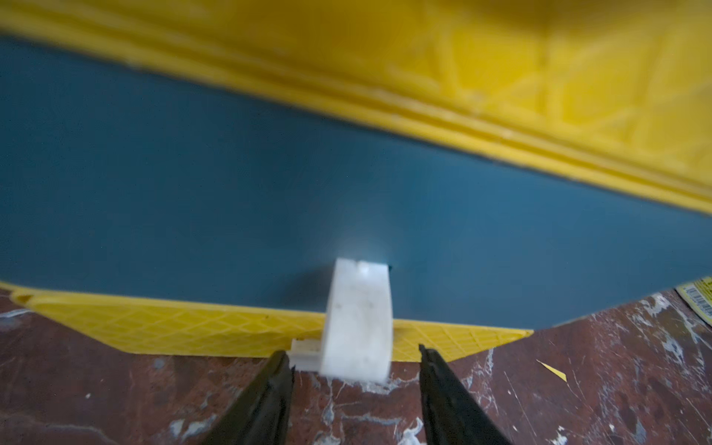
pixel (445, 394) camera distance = 7 cm
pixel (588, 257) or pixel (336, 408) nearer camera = pixel (588, 257)
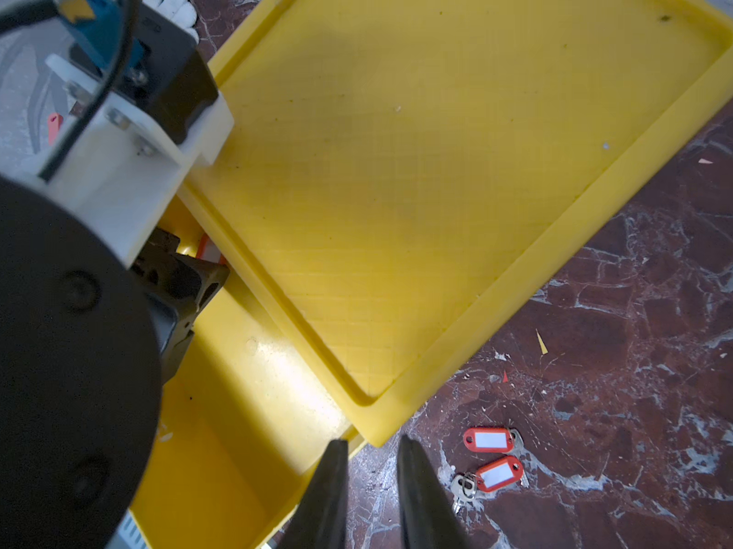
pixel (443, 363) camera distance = 12 cm
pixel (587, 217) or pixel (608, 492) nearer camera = pixel (587, 217)
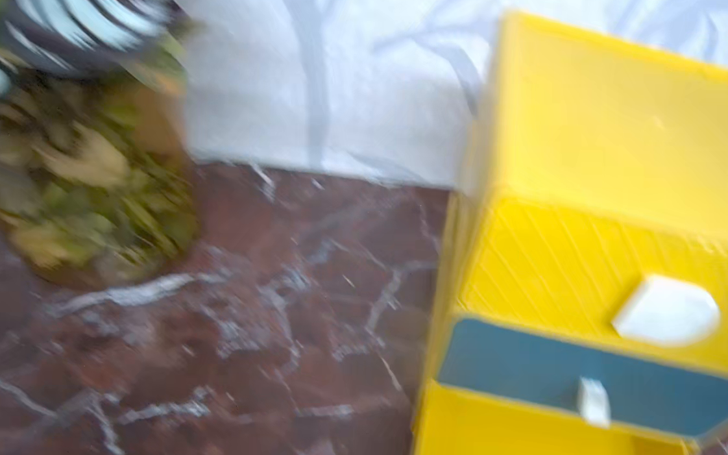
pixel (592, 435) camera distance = 32 cm
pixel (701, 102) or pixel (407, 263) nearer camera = pixel (701, 102)
